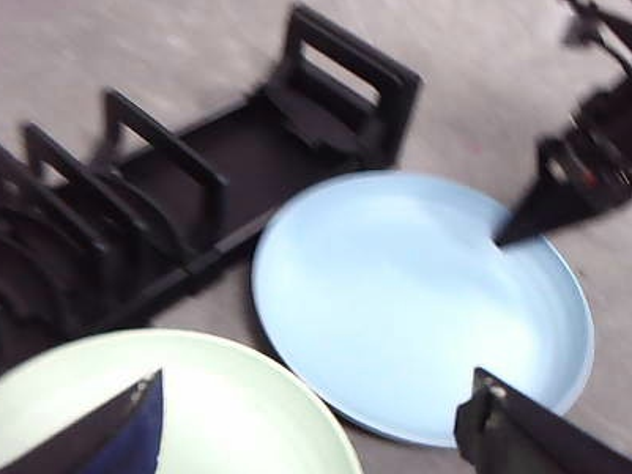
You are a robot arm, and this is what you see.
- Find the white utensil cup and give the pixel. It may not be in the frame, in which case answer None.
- None
